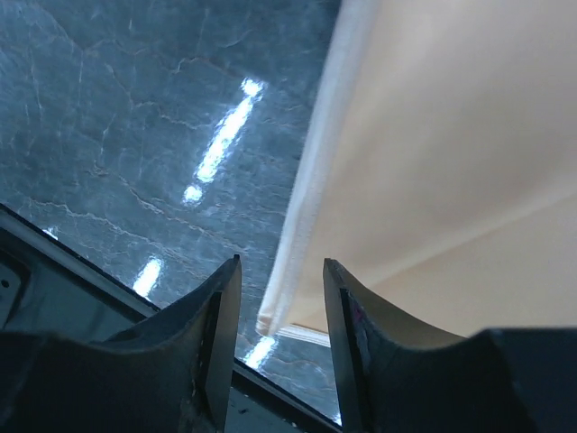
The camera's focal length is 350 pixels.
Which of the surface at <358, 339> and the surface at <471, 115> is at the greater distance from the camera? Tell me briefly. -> The surface at <471, 115>, I'd say.
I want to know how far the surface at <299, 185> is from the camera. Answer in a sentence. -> I'd estimate 0.20 m.
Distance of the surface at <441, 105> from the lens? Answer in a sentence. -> I'd estimate 0.18 m.
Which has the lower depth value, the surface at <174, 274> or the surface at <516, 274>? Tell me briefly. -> Closer: the surface at <516, 274>
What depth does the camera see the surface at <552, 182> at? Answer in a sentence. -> The depth is 0.18 m.
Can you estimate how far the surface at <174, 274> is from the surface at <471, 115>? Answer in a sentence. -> That's roughly 0.20 m.
